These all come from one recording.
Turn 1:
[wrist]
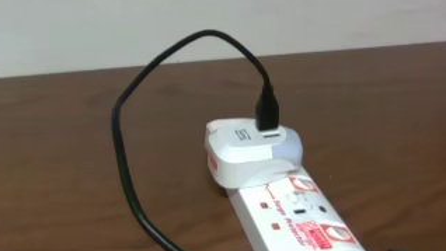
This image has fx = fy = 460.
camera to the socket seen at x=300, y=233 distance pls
About 321 millimetres.

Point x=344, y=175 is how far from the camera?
About 429 millimetres.

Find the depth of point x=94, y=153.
About 434 millimetres.

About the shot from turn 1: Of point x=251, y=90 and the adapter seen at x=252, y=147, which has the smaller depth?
The adapter seen at x=252, y=147.

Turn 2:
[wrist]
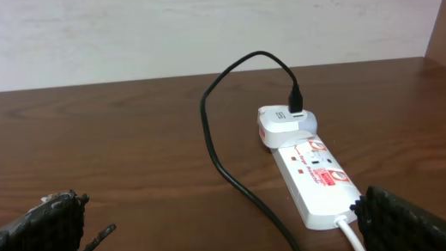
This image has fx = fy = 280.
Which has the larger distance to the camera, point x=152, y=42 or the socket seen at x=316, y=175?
Point x=152, y=42.

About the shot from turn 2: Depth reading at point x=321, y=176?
About 311 millimetres.

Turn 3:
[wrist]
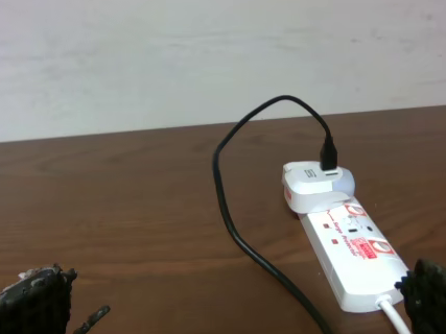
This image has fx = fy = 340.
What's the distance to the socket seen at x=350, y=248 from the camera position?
About 302 millimetres.

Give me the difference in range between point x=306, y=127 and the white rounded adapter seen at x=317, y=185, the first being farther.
About 255 millimetres.

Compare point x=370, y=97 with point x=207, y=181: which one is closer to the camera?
Point x=207, y=181.

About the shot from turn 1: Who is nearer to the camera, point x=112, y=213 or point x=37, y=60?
Point x=112, y=213.

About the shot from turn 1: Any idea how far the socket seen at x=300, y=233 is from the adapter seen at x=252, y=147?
About 71 millimetres.

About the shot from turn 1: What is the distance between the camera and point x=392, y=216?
About 384 millimetres.

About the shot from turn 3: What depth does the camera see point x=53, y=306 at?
About 86 millimetres.

